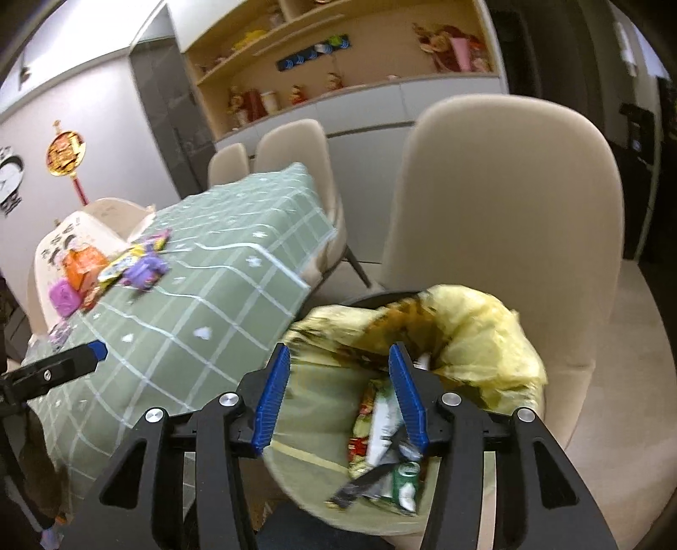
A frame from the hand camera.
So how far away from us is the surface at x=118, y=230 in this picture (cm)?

~70.9 centimetres.

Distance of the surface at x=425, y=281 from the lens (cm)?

~47.0 centimetres.

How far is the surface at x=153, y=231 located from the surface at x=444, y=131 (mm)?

~752 millimetres.

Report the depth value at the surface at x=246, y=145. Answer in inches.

~52.7 inches.

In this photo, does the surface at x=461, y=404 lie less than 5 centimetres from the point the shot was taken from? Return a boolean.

False

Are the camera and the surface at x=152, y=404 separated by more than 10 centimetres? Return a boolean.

True

